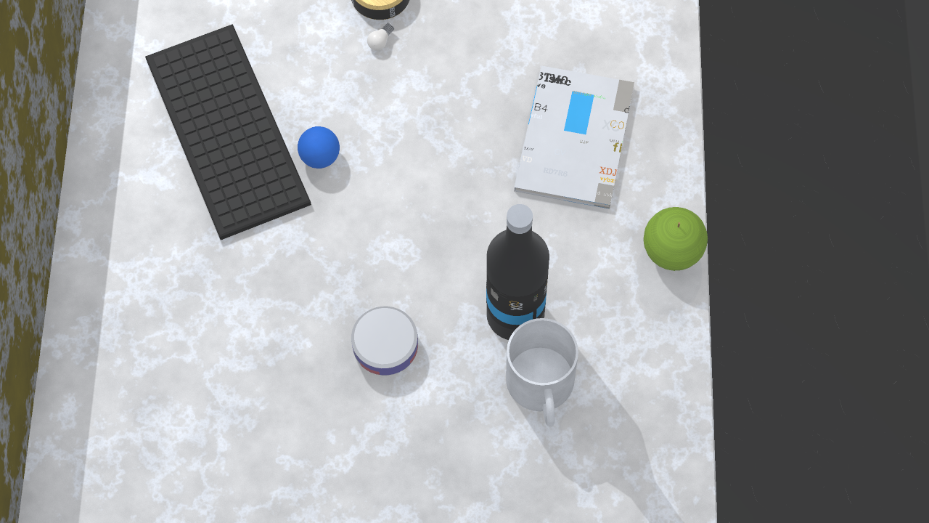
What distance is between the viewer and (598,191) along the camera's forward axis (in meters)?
2.325

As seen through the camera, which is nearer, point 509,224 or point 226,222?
point 509,224

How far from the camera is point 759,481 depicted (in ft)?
9.243

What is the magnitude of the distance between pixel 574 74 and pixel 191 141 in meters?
0.531

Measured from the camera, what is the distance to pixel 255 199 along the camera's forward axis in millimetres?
2325

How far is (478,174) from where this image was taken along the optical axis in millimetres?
2351

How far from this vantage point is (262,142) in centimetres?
235.9

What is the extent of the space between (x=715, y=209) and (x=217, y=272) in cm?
105.0

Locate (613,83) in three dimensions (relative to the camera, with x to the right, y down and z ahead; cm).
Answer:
(20.5, -24.4, 239.1)

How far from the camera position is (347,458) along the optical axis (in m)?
2.193

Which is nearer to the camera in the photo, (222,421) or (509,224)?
(509,224)

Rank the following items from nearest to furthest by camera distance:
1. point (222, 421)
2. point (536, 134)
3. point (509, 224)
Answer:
point (509, 224), point (222, 421), point (536, 134)

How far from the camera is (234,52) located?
95.10 inches

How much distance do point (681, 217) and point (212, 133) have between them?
0.644 m

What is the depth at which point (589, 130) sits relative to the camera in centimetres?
236.2

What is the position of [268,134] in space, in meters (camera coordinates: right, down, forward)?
(-0.266, -0.172, 2.360)

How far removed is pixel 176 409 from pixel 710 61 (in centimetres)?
133.6
